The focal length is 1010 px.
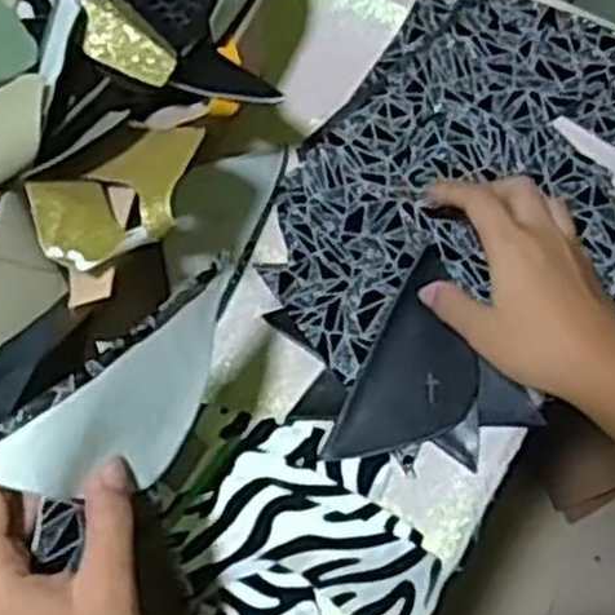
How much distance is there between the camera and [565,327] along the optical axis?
1.528 ft

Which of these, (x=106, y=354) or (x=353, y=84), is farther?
(x=353, y=84)

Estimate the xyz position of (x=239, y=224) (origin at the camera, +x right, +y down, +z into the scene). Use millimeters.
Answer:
(-39, -49, 592)

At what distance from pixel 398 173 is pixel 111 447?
267 millimetres

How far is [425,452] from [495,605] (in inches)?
31.70

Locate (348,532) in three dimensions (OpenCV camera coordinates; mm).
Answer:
(22, 121, 546)

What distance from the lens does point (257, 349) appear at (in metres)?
0.578

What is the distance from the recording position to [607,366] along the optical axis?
45.1 centimetres

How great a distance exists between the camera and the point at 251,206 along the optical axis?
600mm

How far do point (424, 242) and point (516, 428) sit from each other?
118mm

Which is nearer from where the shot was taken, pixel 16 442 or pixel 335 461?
pixel 16 442

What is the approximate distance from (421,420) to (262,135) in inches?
7.91

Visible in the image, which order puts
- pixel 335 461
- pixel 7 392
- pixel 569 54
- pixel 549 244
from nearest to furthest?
pixel 7 392 < pixel 549 244 < pixel 335 461 < pixel 569 54

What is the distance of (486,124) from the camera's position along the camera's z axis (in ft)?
2.018

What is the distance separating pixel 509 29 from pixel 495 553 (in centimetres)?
84.2

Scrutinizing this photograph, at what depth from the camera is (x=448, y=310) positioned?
514 millimetres

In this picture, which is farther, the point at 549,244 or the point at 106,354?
the point at 549,244

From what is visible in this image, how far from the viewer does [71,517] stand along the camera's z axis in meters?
0.407

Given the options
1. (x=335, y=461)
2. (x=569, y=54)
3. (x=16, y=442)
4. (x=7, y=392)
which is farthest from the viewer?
(x=569, y=54)

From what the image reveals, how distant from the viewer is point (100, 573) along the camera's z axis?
38.5 centimetres

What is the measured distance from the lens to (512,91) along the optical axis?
2.023 feet

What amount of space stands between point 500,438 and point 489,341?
100mm

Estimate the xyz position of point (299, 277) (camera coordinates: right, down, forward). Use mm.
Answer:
(-5, -18, 592)
